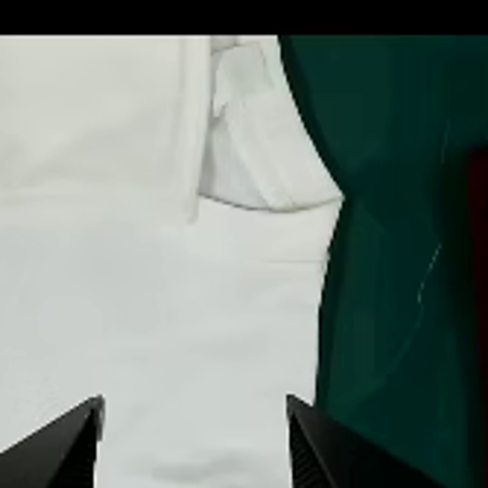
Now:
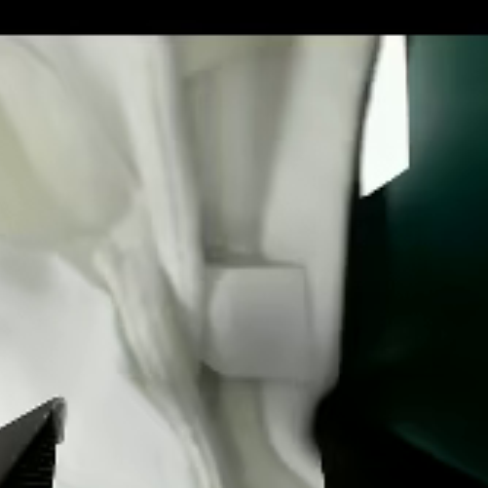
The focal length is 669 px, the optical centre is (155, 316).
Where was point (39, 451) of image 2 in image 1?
on the gripper
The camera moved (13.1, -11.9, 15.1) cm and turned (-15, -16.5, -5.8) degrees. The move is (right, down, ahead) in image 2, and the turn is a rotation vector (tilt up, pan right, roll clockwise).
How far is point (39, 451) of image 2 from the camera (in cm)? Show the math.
Match in image 1: it moves with the camera, so can't triangulate
Estimated depth ≈ 14.5 cm
